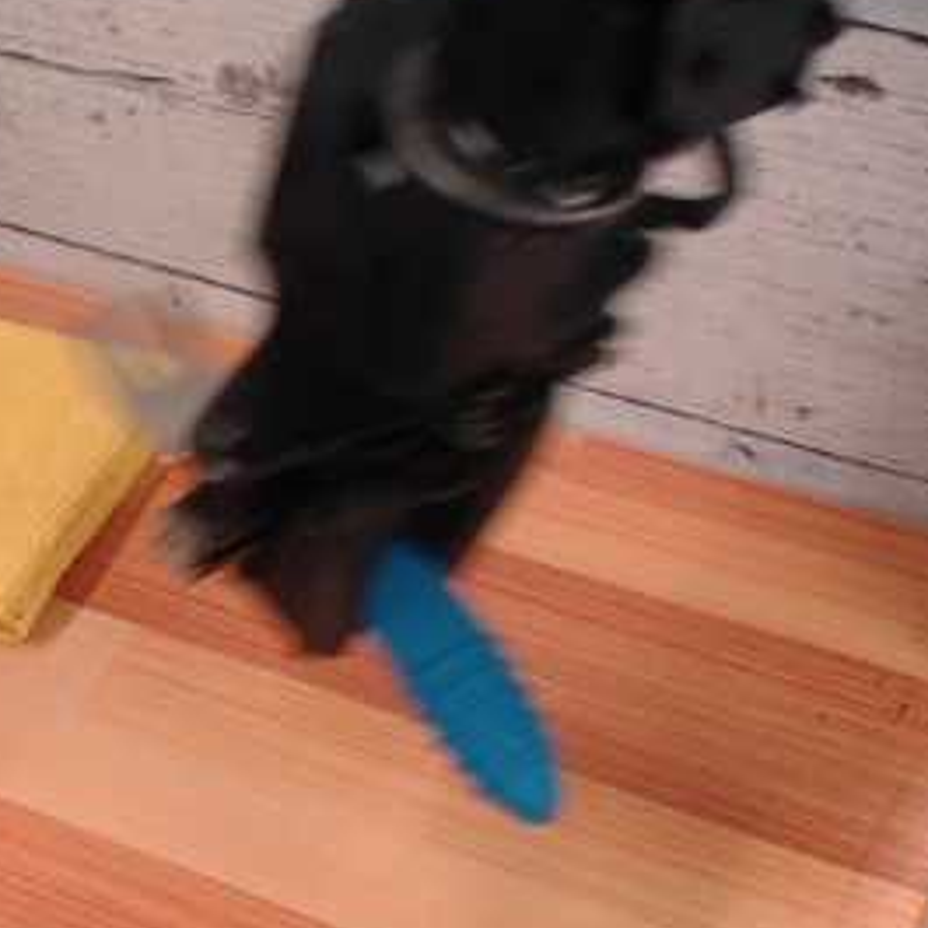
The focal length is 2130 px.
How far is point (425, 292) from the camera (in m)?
0.336
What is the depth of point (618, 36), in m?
0.289
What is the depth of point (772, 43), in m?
0.300
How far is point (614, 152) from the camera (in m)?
0.314
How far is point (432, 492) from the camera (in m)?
0.403
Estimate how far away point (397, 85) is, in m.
0.322
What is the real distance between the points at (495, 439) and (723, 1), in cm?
11.2
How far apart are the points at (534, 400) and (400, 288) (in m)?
0.047
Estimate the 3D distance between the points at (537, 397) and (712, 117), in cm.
7.7
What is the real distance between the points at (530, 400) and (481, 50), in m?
0.081
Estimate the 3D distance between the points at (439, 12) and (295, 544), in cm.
9.7
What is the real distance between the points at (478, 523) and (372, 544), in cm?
3.8
